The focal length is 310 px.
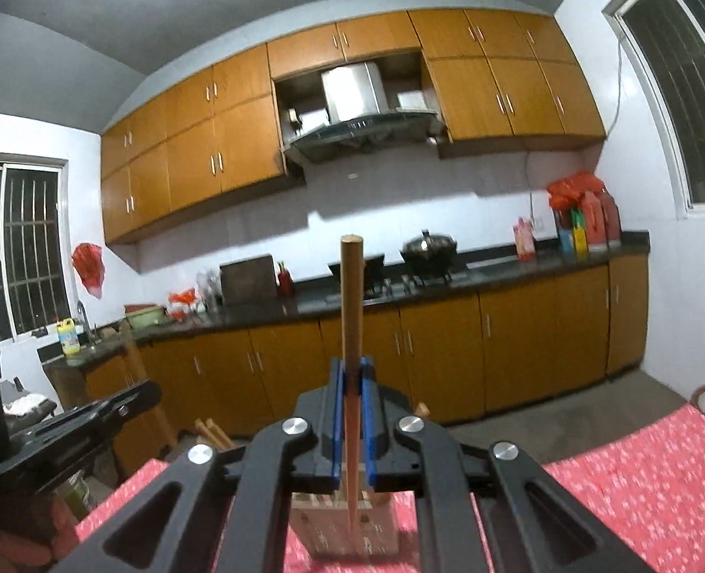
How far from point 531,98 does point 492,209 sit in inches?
30.85

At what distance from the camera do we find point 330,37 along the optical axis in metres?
1.402

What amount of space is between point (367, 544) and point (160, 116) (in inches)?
96.34

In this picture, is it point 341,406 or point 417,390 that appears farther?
point 417,390

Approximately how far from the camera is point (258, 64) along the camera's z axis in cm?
147.6

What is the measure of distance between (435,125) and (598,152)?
3.924 ft

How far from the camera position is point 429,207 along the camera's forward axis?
1850mm

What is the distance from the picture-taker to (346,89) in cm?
151.4

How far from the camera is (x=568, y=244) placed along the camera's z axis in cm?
156.7

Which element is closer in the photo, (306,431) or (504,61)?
(306,431)

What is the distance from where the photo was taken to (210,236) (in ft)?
6.830

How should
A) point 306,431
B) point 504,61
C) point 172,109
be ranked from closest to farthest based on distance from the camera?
1. point 306,431
2. point 504,61
3. point 172,109

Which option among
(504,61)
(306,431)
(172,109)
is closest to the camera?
(306,431)

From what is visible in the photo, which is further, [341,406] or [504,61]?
[504,61]

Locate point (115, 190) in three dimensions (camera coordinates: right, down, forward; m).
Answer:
(-1.819, -0.749, 1.742)

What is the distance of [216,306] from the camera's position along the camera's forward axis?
2059mm

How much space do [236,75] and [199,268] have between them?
1414 mm

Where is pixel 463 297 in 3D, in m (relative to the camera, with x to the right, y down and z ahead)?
(0.507, 0.050, 1.339)

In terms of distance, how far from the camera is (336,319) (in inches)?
56.18

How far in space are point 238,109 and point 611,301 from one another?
2.403 meters

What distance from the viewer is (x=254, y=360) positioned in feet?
4.972

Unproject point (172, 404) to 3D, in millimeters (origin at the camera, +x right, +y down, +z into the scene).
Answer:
(-1197, 779, 1665)

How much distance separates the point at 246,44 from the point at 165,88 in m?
0.681
